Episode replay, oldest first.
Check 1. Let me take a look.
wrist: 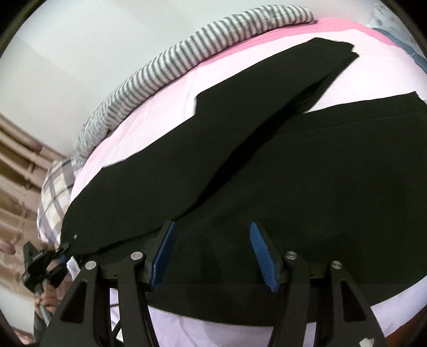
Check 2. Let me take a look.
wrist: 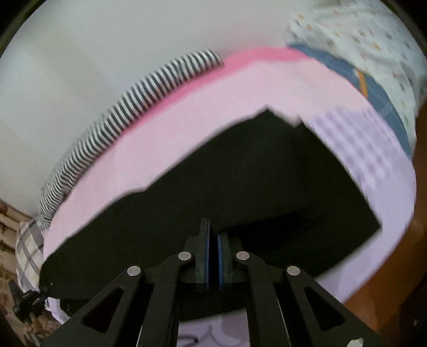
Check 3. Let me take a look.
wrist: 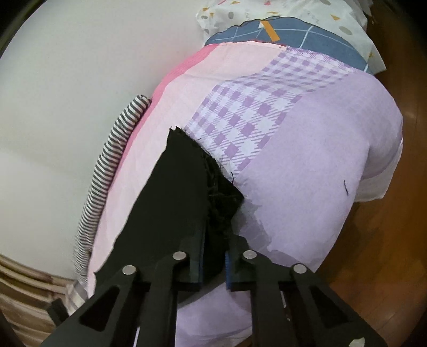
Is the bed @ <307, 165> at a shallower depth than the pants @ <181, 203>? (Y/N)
Y
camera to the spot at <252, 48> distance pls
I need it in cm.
25.5
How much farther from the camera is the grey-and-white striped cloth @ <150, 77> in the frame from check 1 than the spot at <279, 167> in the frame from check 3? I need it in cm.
22.9
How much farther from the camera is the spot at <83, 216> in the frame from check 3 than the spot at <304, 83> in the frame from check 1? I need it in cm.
36.3
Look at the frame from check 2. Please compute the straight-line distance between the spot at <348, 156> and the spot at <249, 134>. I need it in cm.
14.4
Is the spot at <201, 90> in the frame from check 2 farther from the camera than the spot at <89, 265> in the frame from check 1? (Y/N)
Y
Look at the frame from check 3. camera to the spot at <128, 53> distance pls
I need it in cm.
41.8
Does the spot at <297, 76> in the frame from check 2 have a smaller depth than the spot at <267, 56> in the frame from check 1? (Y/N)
N
